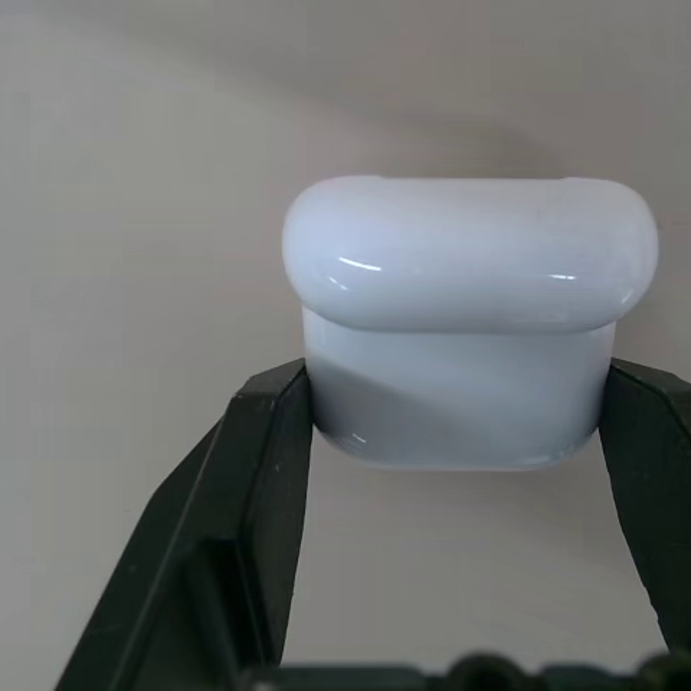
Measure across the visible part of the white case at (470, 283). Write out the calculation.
True size ~ 4.5 cm
Edge pixels: (469, 468), (471, 178)
Size in pixels = sqrt((471 - 469)**2 + (468 - 178)**2) = 290 px
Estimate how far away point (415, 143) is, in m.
0.104
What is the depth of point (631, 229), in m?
0.072
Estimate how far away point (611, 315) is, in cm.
7.7
